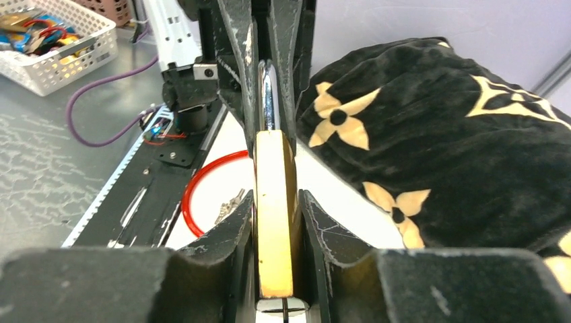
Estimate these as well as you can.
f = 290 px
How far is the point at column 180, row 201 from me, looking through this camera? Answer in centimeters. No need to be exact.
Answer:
48
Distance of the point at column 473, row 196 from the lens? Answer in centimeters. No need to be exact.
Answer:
38
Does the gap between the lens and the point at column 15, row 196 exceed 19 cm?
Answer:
Yes
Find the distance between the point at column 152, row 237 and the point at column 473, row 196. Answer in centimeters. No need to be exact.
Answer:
46
